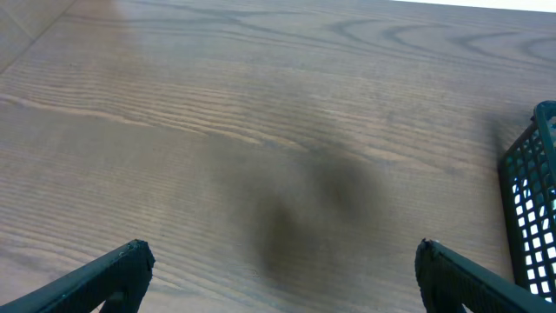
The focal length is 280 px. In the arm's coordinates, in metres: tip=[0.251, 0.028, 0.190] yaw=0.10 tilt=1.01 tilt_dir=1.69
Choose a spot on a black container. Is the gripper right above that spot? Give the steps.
Black container: at (527, 161)
Spot straight below the gripper: (285, 304)
Gap right in the image ~ 0.237 m
Gap up in the image ~ 0.121 m
Image right, in the arm's axes = (cos(yaw), sin(yaw)) = (cos(0.10), sin(0.10)) = (0.995, 0.100)
Image up, in the arm's axes = (-sin(yaw), cos(yaw)) = (-0.100, 0.995)
Move = gap right * image right + gap up * image up = 0.237 * (0.995, 0.100) + 0.121 * (-0.100, 0.995) = (0.224, 0.144) m
Target = tip + move = (0.251, 0.028) + (0.224, 0.144) = (0.475, 0.172) m
Distance to move = sqrt(0.224**2 + 0.144**2) = 0.266 m
Lined up (within 0.02 m)? 0.266 >= 0.02, so no
